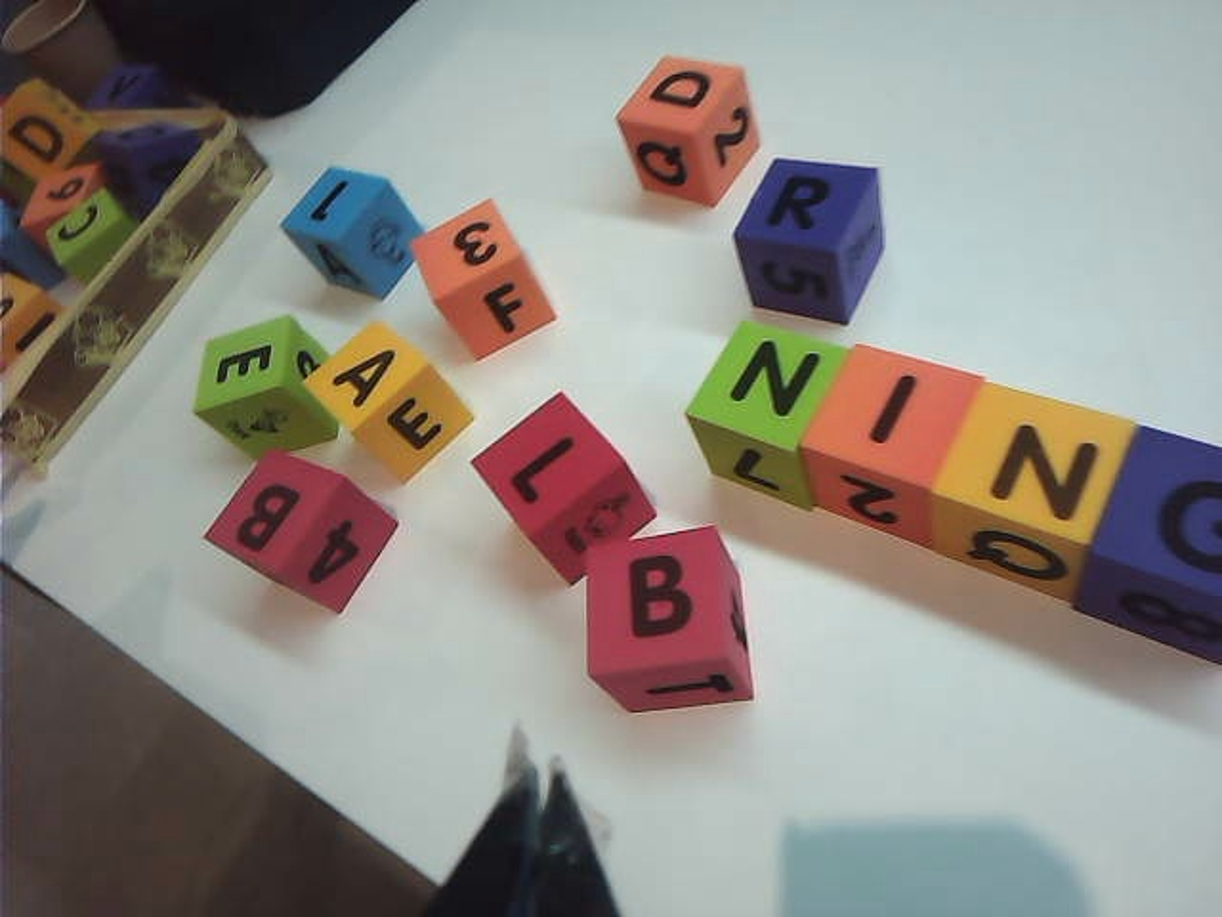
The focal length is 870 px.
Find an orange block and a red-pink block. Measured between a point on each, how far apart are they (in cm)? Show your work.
Orange block: at (690, 132), depth ≈ 44.0 cm
Red-pink block: at (663, 593), depth ≈ 31.2 cm
Gap across the image ≈ 21.4 cm
Depth gap = 44.0 - 31.2 = 12.8 cm
Total distance = √(gap across the image² + depth gap²) = √(21.4² + 12.8²) = 24.9 cm
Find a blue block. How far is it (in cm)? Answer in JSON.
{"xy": [354, 228], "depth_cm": 49.1}
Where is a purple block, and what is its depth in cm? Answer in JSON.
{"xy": [1152, 577], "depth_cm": 26.8}
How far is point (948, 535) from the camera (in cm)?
32.3
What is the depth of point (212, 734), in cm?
130.0
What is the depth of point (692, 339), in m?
0.43
